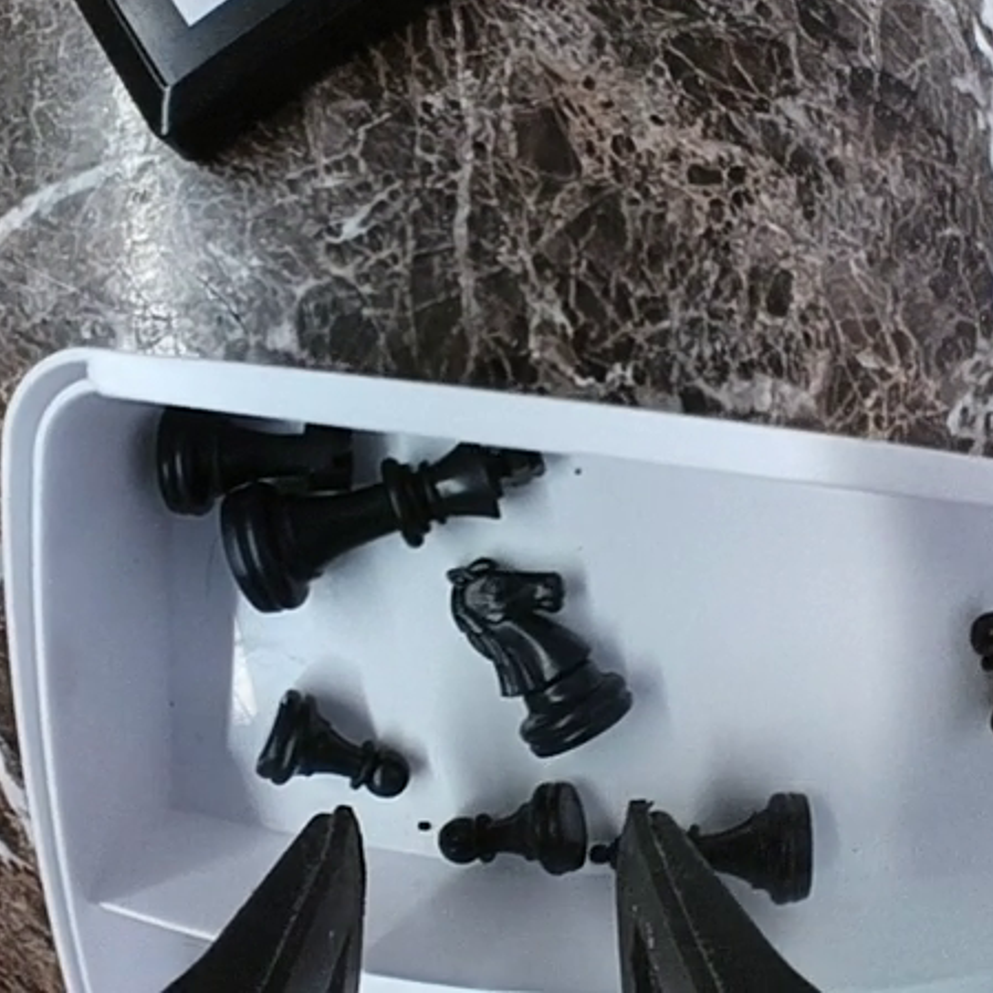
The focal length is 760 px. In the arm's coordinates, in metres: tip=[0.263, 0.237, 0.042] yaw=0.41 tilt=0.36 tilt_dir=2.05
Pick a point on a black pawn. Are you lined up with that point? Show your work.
Black pawn: at (304, 748)
Where the gripper would land: (495, 764)
Error right in the image ≈ -0.030 m
Error up in the image ≈ 0.007 m
Image right, in the arm's axes = (cos(yaw), sin(yaw)) = (cos(0.41), sin(0.41)) = (0.917, 0.399)
Image up, in the arm's axes = (-sin(yaw), cos(yaw)) = (-0.399, 0.917)
Move = error right · image right + error up · image up = -0.030 · (0.917, 0.399) + 0.007 · (-0.399, 0.917) = (-0.030, -0.006) m
Target = tip + move = (0.263, 0.237) + (-0.030, -0.006) = (0.233, 0.231) m
Length of the move = √((-0.030)² + (-0.006)²) = 0.031 m
Lined up (within 0.02 m)? 0.031 ≥ 0.02, so no
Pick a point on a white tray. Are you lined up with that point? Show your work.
White tray: at (781, 584)
Where the gripper would land: (495, 764)
Error right in the image ≈ 0.046 m
Error up in the image ≈ 0.030 m
Image right, in the arm's axes = (cos(yaw), sin(yaw)) = (cos(0.41), sin(0.41)) = (0.917, 0.399)
Image up, in the arm's axes = (-sin(yaw), cos(yaw)) = (-0.399, 0.917)
Move = error right · image right + error up · image up = 0.046 · (0.917, 0.399) + 0.030 · (-0.399, 0.917) = (0.030, 0.046) m
Target = tip + move = (0.263, 0.237) + (0.030, 0.046) = (0.293, 0.283) m
Length of the move = √(0.030² + 0.046²) = 0.055 m
Lined up (within 0.02 m)? 0.055 ≥ 0.02, so no
